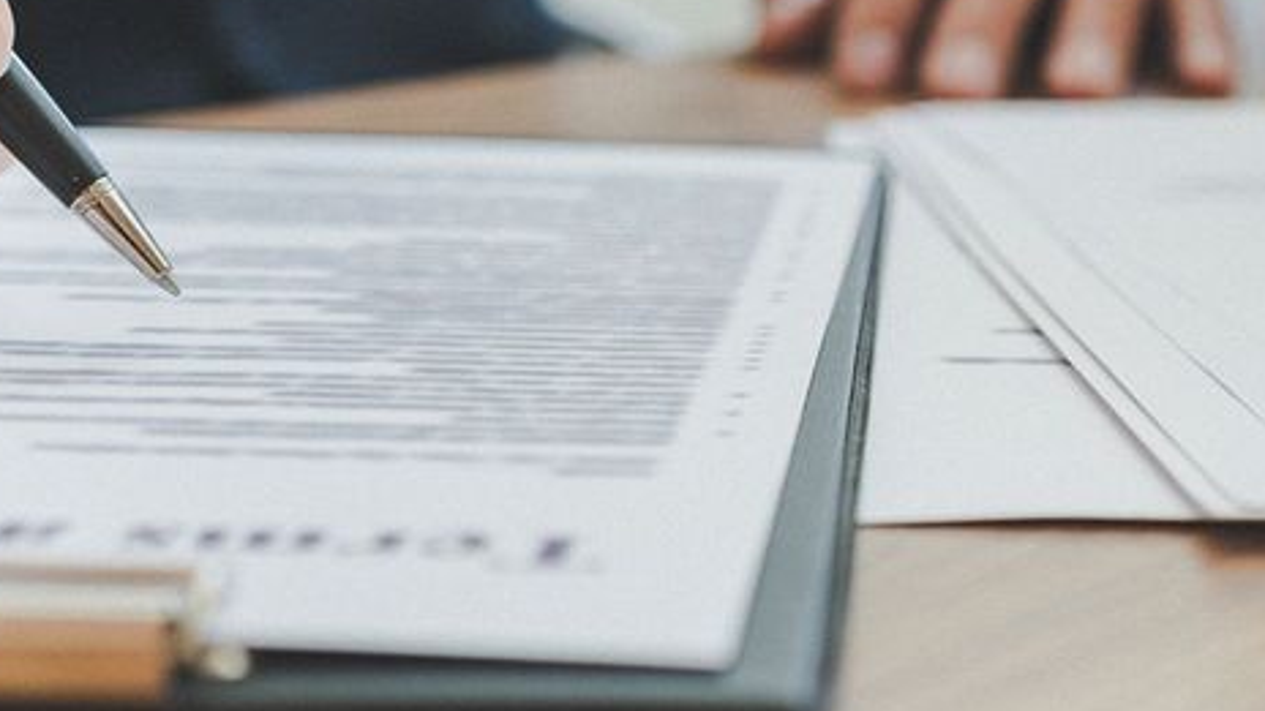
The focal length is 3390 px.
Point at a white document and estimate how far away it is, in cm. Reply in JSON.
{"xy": [985, 404], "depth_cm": 63.3}
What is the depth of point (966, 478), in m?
0.60
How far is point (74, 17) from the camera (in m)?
1.08
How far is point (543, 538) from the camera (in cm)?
55.5
